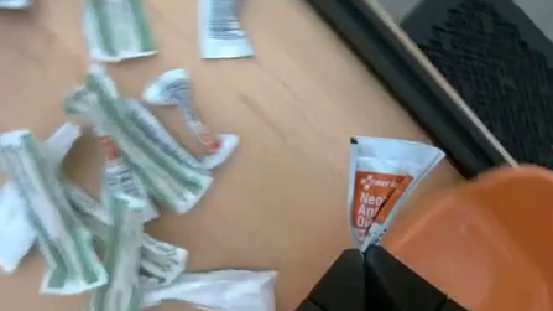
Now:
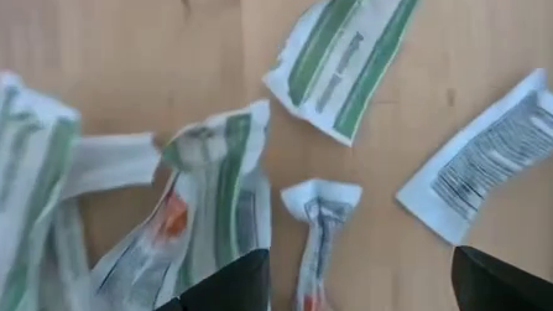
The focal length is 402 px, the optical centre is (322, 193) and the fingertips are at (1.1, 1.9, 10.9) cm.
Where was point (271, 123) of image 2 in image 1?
[110, 72]
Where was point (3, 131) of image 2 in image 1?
[8, 159]
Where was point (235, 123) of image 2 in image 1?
[88, 82]
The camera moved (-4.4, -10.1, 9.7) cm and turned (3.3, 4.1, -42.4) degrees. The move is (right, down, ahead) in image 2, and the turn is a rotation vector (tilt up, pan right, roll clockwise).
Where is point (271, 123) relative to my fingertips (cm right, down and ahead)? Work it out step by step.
Match in image 1: (110, 72)
Lens distortion: small
With the camera's turn undone = (110, 72) rotated by (-3.3, -4.1, 42.4) degrees = (212, -29)
Disparity in y = -29 - 123 = -152 px
Pixels from centre = -29 - 193 = -222 px
Depth = (focal length * move down - pixels from centre * move ahead) / disparity = (402 * (-10.1) - (-222) * 9.7) / (-152) = (-4060.2 - (-2153.4)) / (-152) = -1906.8 / (-152) = 12.5 cm
Right of the camera = (x - centre x) * depth / focal length = (271 - 322) * 12.5 / 402 = -1.6 cm
Down from the camera = (y - centre y) * depth / focal length = (123 - 193) * 12.5 / 402 = -2.2 cm
Offset = (right, down, depth) - fingertips = (-1.6, -2.2, 12.5) - (1.1, 1.9, 10.9) = (-2.7, -4.1, 1.6) cm
Between the fingers? no
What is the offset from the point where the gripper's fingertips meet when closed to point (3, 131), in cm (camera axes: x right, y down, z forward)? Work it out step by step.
Match in image 1: (8, 159)
Lens distortion: small
With the camera's turn undone = (8, 159) rotated by (-3.3, -4.1, 42.4) degrees = (71, -41)
Disparity in y = -41 - 131 = -172 px
Pixels from centre = -41 - 193 = -234 px
Depth = (focal length * move down - pixels from centre * move ahead) / disparity = (402 * (-10.1) - (-234) * 9.7) / (-172) = (-4060.2 - (-2269.8)) / (-172) = -1790.4 / (-172) = 10.4 cm
Right of the camera = (x - centre x) * depth / focal length = (3 - 322) * 10.4 / 402 = -8.3 cm
Down from the camera = (y - centre y) * depth / focal length = (131 - 193) * 10.4 / 402 = -1.6 cm
Offset = (right, down, depth) - fingertips = (-8.3, -1.6, 10.4) - (1.1, 1.9, 10.9) = (-9.4, -3.5, -0.5) cm
Between the fingers? no
